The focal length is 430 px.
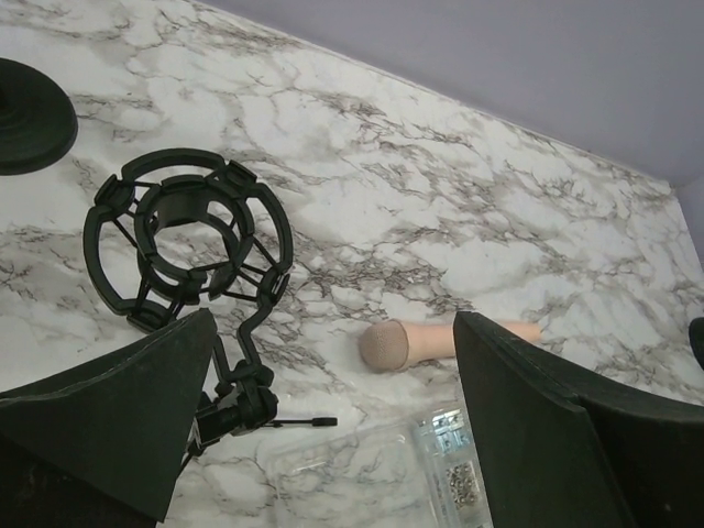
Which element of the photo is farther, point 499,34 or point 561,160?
point 561,160

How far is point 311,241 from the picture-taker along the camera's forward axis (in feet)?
1.489

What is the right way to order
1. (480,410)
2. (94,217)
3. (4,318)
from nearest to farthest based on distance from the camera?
1. (480,410)
2. (94,217)
3. (4,318)

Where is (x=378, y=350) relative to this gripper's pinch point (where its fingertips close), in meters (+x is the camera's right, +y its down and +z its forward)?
(0.029, 0.057, 0.254)

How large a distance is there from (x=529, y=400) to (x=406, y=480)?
1.172ft

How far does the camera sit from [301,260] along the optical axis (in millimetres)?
441

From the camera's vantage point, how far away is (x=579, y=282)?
0.621 metres

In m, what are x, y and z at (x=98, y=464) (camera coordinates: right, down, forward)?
(-0.048, 0.036, 0.080)

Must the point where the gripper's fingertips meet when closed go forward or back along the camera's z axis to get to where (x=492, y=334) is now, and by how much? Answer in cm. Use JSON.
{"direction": "back", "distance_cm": 3.3}

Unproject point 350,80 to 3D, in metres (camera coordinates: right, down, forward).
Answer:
(-0.006, -0.249, 0.568)

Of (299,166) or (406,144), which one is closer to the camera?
(299,166)

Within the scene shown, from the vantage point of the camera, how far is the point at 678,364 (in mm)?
652

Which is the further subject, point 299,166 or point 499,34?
point 499,34

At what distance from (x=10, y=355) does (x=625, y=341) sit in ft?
2.343

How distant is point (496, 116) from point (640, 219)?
1.092 feet

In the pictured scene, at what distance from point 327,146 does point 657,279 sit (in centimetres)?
59.7

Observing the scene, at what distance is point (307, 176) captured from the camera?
482mm

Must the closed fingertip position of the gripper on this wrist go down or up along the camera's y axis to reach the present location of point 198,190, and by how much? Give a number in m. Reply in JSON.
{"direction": "up", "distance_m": 0.055}

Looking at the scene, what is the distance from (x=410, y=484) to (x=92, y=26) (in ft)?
1.814

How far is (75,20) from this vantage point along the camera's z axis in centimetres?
42.9

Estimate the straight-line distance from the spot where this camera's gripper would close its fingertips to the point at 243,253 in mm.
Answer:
77

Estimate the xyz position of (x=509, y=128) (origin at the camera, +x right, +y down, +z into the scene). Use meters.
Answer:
(0.248, -0.226, 0.687)

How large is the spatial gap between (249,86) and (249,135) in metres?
0.069

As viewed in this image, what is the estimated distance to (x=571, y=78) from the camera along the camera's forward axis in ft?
2.056

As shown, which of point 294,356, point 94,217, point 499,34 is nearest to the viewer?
point 94,217

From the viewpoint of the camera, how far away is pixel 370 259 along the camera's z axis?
47.8 cm

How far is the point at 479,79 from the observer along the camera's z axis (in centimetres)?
63.0
